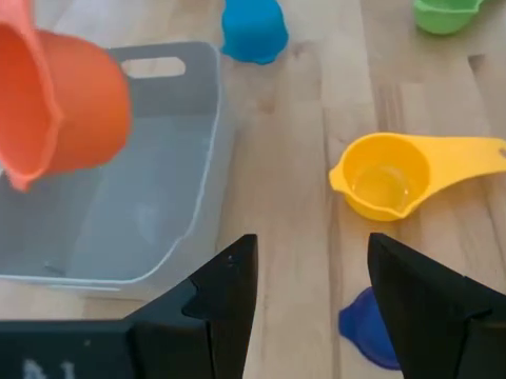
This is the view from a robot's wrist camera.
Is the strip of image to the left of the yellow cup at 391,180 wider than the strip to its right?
yes

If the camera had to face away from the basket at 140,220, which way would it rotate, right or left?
right

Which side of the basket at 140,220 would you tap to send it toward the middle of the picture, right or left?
left

